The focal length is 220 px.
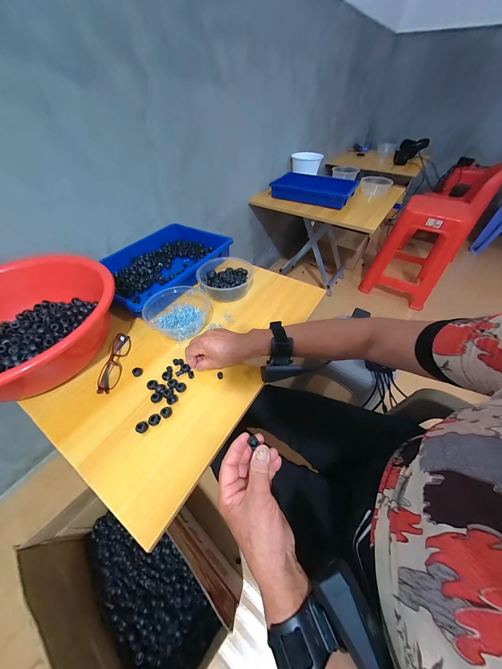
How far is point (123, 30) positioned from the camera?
487 millimetres

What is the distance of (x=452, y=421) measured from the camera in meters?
0.23

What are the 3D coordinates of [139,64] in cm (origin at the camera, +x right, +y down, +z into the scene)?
(-27.7, -67.2, 55.1)

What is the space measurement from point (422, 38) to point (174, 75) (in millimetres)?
1951

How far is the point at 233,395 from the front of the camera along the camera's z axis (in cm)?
38.9

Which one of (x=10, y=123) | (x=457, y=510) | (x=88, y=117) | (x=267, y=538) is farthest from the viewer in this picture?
(x=88, y=117)

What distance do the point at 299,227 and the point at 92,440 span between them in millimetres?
1400

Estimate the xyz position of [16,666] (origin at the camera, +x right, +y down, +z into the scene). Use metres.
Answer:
(-0.523, 0.738, 0.492)

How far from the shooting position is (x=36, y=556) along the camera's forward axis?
1.429ft

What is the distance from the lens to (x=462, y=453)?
0.649 feet

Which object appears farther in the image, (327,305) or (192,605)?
(327,305)

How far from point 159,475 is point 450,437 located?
0.36 meters

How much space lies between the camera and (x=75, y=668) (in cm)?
35.4

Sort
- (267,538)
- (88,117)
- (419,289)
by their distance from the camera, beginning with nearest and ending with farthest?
(267,538), (88,117), (419,289)

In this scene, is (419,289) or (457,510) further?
(419,289)

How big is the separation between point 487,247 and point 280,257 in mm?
1439

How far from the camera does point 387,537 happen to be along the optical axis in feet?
0.78

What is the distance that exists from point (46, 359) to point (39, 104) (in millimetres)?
536

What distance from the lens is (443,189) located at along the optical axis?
5.030 feet

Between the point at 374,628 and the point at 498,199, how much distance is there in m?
2.48

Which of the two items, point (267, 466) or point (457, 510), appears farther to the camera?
point (267, 466)

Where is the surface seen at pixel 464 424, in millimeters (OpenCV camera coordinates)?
(211, 89, 218)

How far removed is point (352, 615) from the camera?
0.19 meters
